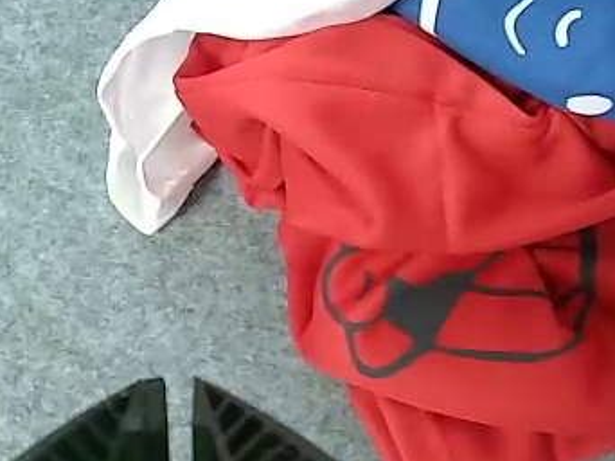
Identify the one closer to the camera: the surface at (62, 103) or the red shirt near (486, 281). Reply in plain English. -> The red shirt near (486, 281) is nearer the lens.
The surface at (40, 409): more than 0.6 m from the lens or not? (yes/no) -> no
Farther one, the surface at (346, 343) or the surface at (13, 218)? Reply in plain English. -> I'd go with the surface at (13, 218).
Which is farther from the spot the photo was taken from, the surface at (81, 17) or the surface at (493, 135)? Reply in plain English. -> The surface at (81, 17) is more distant.
